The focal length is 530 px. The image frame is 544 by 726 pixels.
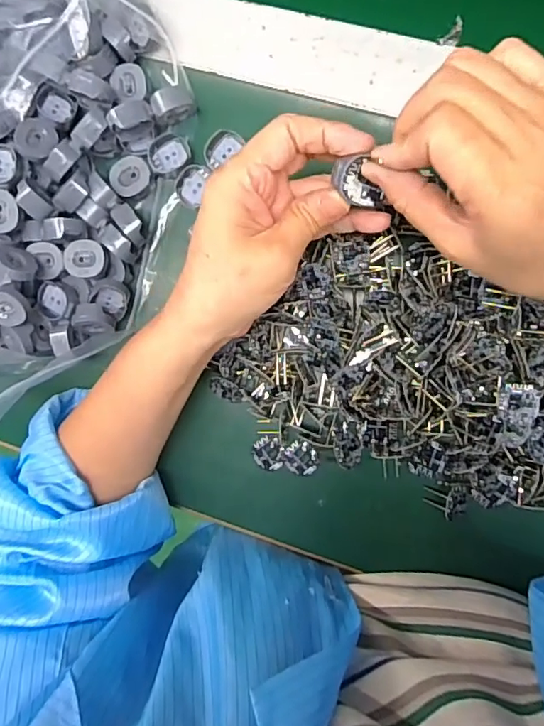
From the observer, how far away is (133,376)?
30.4cm

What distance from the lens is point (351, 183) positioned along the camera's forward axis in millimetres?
268

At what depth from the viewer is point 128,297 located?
1.225ft

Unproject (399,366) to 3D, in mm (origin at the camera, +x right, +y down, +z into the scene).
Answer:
(80, 2, 334)

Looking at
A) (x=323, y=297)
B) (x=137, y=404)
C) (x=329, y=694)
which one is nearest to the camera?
(x=329, y=694)

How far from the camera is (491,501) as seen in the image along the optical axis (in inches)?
13.67

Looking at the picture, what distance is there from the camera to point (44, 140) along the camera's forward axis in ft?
1.16

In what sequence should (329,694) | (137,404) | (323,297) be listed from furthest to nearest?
(323,297) > (137,404) > (329,694)

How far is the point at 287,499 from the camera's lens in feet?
1.22

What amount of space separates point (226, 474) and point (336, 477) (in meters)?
0.08

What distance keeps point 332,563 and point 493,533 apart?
109mm

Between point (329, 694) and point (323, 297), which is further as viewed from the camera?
point (323, 297)

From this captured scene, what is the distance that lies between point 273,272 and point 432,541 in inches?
8.41

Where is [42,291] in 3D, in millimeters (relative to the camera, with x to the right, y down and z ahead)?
(-159, -50, 370)

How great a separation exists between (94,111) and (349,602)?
1.156 ft

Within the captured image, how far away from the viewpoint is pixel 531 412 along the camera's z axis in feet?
1.04

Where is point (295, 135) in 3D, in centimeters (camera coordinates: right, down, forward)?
(1.2, -11.3, 26.4)

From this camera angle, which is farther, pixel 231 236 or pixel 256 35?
pixel 256 35

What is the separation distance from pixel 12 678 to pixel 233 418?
0.19 metres

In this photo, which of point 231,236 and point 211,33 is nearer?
point 231,236

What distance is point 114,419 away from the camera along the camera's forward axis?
1.033ft

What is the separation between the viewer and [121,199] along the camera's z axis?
0.36 metres

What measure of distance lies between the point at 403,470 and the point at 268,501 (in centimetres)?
9.5
